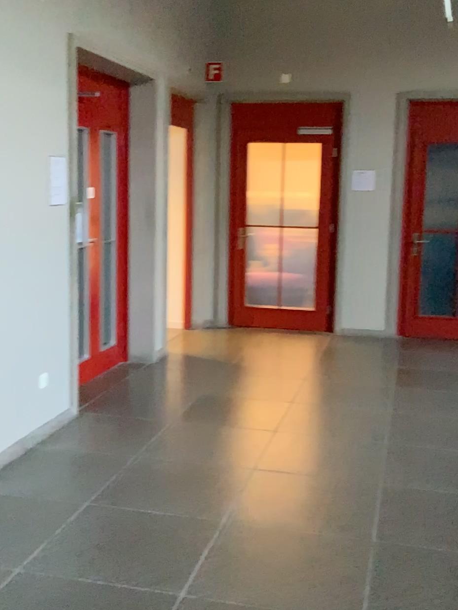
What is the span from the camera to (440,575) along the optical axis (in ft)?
10.7

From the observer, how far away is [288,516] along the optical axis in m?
3.77

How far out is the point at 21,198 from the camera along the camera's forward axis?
455 centimetres

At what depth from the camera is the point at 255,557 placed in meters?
3.37

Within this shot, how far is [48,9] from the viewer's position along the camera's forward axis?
4632 millimetres

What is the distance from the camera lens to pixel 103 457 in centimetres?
450

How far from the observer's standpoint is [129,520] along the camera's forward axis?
3.69 metres

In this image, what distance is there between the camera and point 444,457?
4.60 meters

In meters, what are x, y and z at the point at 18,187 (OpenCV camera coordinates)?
(-1.20, -0.67, 4.49)

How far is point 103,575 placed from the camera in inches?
125
